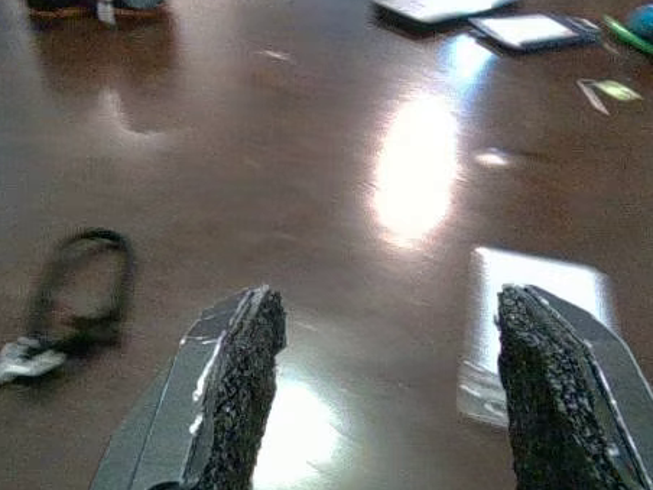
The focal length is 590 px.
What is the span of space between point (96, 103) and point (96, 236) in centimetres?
16.6

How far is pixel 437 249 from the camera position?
1.003ft

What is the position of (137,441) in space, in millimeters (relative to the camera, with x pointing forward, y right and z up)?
(72, -23, -24)

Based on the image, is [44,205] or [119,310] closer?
[119,310]

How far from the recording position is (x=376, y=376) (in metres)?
0.241

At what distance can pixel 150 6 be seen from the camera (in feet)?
1.869

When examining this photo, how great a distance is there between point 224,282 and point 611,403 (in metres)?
0.222

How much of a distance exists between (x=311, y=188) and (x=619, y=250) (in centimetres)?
16.9

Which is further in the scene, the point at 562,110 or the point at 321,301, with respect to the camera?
the point at 562,110

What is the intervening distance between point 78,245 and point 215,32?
0.319 meters

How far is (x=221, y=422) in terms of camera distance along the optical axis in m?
0.078

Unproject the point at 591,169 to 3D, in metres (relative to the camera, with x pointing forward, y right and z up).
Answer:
(0.374, 0.165, 0.047)

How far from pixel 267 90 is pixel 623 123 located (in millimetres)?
260

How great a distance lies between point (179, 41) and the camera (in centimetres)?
52.8

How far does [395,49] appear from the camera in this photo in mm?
530

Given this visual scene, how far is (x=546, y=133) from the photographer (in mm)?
412

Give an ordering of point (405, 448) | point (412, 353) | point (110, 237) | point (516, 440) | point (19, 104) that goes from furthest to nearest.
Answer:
point (19, 104), point (110, 237), point (412, 353), point (405, 448), point (516, 440)

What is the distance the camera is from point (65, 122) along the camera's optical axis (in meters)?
0.403

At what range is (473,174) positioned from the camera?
367mm

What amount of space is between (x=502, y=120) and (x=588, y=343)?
36.4 centimetres

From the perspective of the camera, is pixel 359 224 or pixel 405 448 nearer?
pixel 405 448

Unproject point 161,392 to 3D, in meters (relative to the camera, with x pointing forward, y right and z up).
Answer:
(0.079, -0.022, -0.020)

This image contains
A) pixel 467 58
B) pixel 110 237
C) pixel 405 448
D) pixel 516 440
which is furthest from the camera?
pixel 467 58
